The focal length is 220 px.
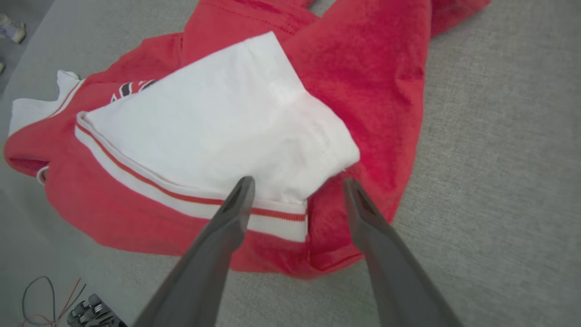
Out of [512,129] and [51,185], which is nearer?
[512,129]

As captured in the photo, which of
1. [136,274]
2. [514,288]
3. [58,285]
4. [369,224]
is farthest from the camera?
[58,285]

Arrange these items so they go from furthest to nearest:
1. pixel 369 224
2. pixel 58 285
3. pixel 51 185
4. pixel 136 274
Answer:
pixel 58 285 → pixel 136 274 → pixel 51 185 → pixel 369 224

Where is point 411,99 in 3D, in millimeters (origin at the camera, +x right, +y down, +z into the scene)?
(57, -30, 104)

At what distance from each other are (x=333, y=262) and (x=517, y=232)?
0.09 metres

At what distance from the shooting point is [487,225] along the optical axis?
0.11 meters

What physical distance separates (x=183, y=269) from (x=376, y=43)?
118mm

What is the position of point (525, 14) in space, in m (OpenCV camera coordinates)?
(0.140, -0.088, 0.121)

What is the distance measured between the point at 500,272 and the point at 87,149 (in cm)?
23.5

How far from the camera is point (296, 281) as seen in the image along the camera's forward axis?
0.13 metres

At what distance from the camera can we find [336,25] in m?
0.11

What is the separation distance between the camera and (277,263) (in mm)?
114

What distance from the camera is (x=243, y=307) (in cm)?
14.1

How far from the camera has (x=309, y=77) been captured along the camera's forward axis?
122 mm

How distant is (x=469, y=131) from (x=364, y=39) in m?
0.07

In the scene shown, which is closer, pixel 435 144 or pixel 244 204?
pixel 244 204

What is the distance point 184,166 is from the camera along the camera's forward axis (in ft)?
0.38

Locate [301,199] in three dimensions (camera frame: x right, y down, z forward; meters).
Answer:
(0.006, 0.017, 0.104)

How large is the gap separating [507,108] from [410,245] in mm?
89

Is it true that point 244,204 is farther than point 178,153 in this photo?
No

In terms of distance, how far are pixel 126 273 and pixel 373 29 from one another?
0.25 metres

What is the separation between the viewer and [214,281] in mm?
66

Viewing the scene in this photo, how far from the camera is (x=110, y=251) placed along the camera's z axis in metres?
0.19
